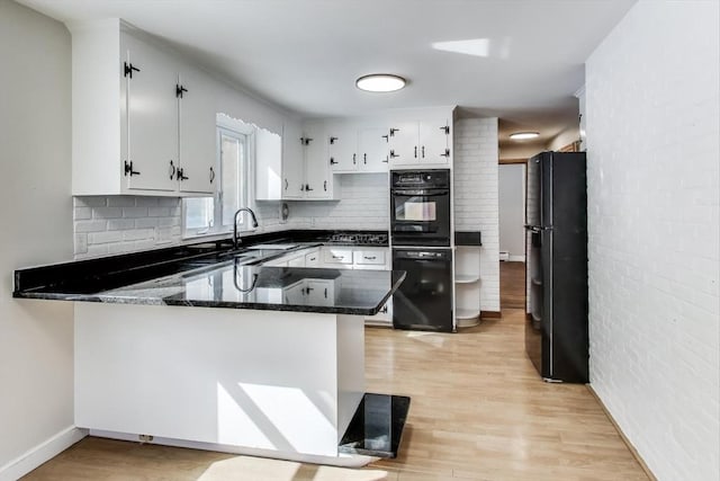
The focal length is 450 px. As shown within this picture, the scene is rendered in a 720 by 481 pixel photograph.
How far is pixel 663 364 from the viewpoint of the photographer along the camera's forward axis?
2.08 m

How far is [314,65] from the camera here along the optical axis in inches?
131

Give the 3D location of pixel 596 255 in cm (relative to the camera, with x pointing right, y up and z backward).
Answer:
(160, -10, -306)

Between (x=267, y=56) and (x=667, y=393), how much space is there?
9.89ft

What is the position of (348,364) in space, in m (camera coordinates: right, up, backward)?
(-0.06, -0.62, -2.27)

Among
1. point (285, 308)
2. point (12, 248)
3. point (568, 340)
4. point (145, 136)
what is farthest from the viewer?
point (568, 340)

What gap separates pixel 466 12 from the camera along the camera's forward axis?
96.1 inches

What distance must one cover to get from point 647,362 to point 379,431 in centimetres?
139

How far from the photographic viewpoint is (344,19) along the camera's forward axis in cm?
252

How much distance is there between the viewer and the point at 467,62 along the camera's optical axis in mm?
3256

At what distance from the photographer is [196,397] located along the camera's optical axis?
229cm

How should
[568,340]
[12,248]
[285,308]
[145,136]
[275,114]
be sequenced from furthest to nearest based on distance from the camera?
[275,114] → [568,340] → [145,136] → [12,248] → [285,308]

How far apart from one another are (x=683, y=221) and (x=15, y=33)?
3165 millimetres

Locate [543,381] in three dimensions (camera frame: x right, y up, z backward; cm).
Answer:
(138, -106, -339)

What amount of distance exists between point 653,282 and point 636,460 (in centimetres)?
93

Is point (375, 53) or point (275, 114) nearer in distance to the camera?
point (375, 53)

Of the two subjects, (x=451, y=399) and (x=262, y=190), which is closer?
(x=451, y=399)

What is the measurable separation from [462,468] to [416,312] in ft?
8.46

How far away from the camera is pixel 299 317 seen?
212 cm

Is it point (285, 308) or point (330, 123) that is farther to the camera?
point (330, 123)

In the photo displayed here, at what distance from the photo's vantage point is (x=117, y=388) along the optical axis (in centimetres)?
238

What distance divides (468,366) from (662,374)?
1.78m

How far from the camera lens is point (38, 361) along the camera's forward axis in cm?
231
